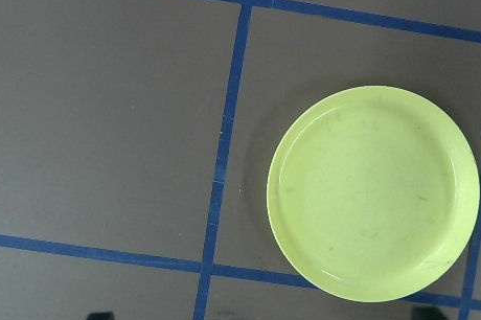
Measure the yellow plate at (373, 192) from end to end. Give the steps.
Physical span ~ 18.5 cm
Opposite edges: (373, 86), (373, 301)
Span in pixels = 301 - 86 = 215 px
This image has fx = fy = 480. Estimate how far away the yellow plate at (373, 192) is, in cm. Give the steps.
Depth = focal length * physical span / span in pixels = 480 * 18.5 / 215 = 41.3 cm
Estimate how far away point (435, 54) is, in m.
0.427
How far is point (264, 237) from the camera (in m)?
0.425
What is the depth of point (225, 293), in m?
0.425
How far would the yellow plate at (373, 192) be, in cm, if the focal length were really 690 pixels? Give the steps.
Depth = focal length * physical span / span in pixels = 690 * 18.5 / 215 = 59.4 cm
